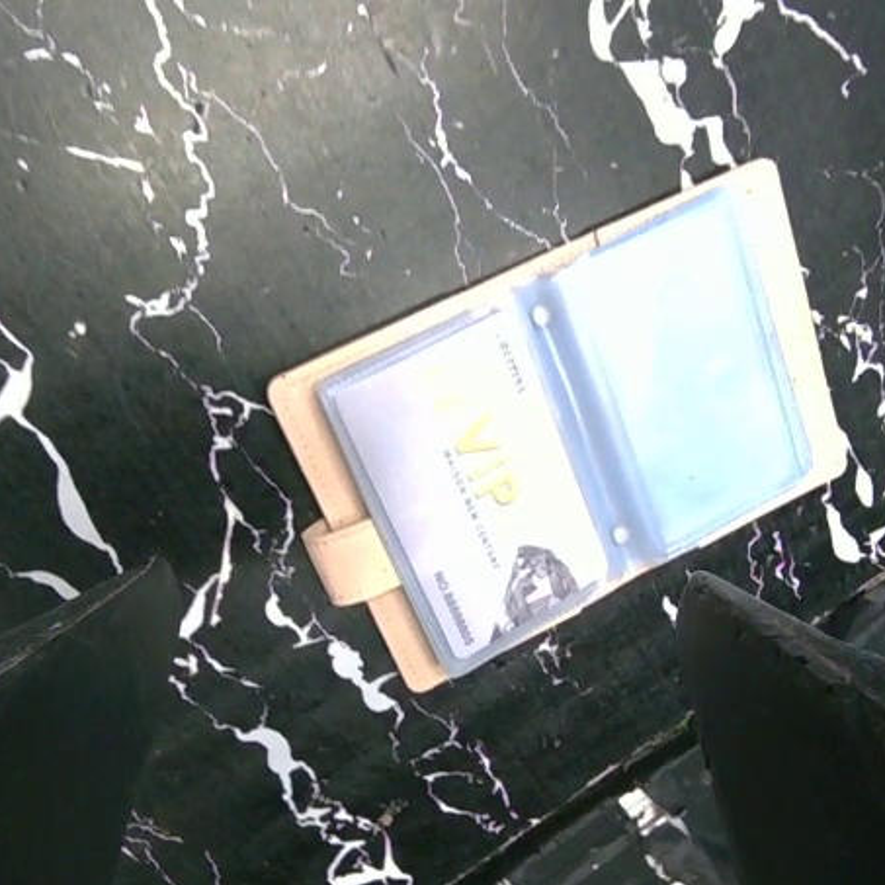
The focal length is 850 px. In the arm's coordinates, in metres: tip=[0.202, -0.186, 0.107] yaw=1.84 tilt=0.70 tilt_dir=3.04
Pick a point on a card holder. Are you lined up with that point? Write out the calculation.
Card holder: pixel (573, 421)
Where the gripper would land if lowered straight down: (333, 472)
Offset right in the picture: about 0.068 m
Offset up in the picture: about 0.012 m
Picture right, in the arm's axes = (cos(yaw), sin(yaw)) = (cos(1.84), sin(1.84)) = (-0.266, 0.964)
Picture up, in the arm's axes = (-sin(yaw), cos(yaw)) = (-0.964, -0.266)
Move = offset right * picture right + offset up * picture up = 0.068 * (-0.266, 0.964) + 0.012 * (-0.964, -0.266) = (-0.030, 0.062) m
Target = tip + move = (0.202, -0.186) + (-0.030, 0.062) = (0.172, -0.124) m
Length of the move = sqrt((-0.030)^2 + 0.062^2) = 0.069 m
Lined up (within 0.02 m)? 0.069 >= 0.02, so no
